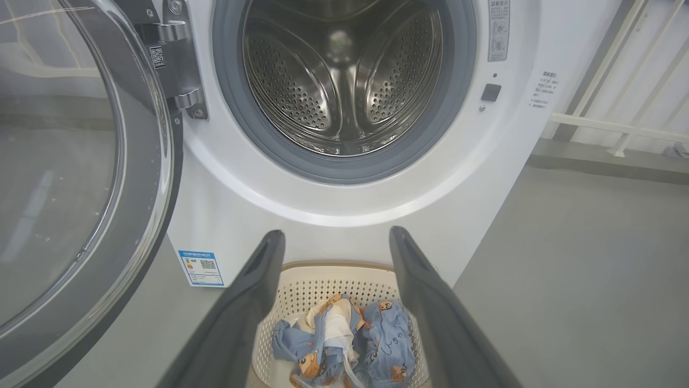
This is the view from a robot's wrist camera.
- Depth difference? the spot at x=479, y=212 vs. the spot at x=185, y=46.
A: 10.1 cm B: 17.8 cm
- B
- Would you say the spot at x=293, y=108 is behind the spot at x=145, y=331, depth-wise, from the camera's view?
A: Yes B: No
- B
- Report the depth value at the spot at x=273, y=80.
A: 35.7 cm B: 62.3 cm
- A
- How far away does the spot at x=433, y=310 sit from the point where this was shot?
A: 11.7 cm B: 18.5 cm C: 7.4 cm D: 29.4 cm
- C
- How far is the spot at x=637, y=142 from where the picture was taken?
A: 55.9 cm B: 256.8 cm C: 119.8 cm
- C
